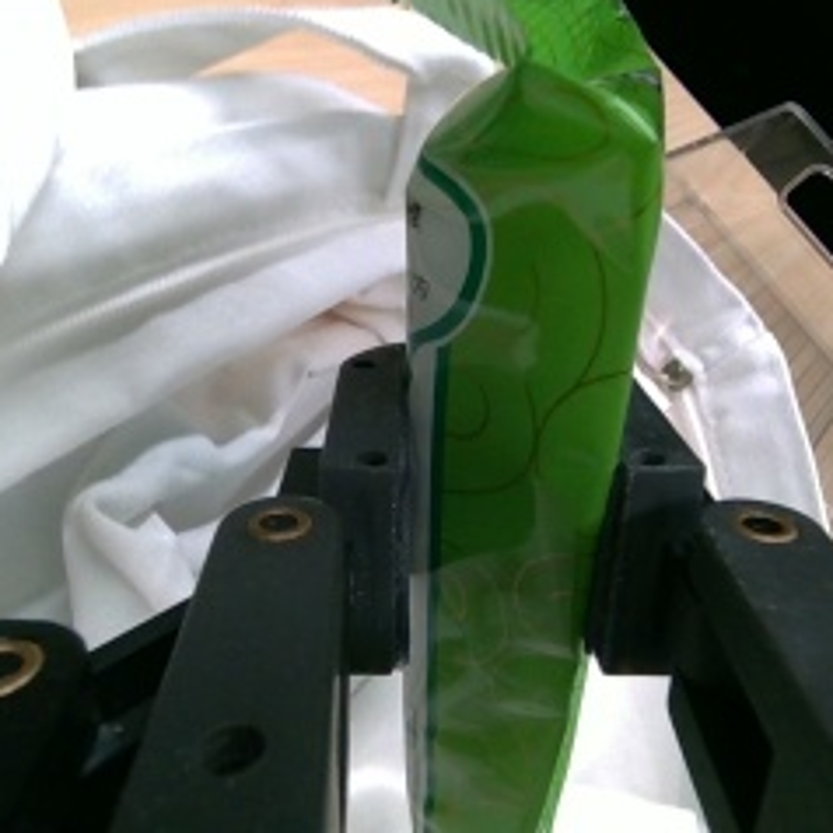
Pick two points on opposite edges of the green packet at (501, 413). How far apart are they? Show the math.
Real span ≈ 2.3 cm
Opposite edges: (411, 413), (624, 413)
Span in the image = 624 - 411 = 213 px
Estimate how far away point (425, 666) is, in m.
0.10
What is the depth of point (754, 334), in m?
0.22
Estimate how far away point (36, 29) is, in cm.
17.0
